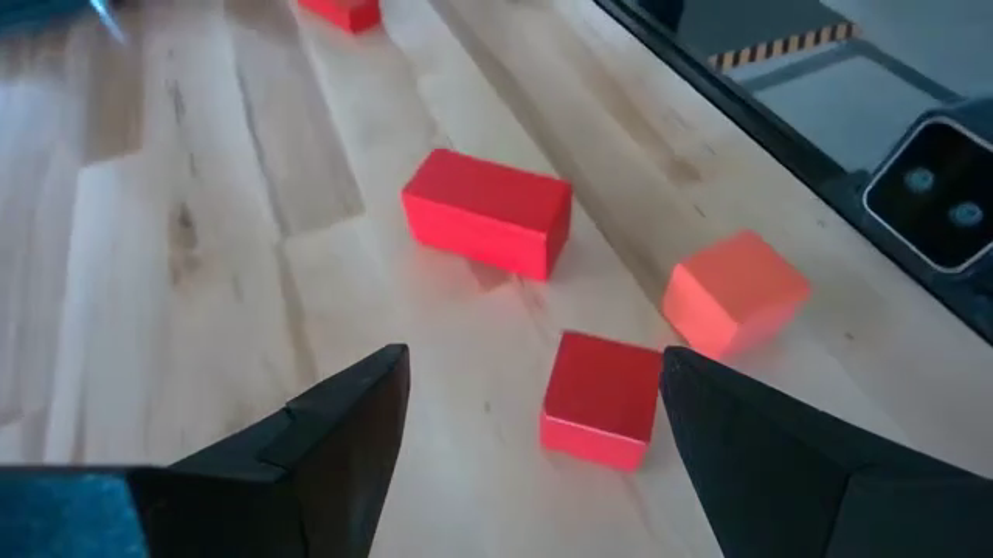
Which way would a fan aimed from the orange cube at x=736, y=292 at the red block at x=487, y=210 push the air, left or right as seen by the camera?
left
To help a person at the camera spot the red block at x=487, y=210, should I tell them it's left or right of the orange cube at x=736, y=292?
left
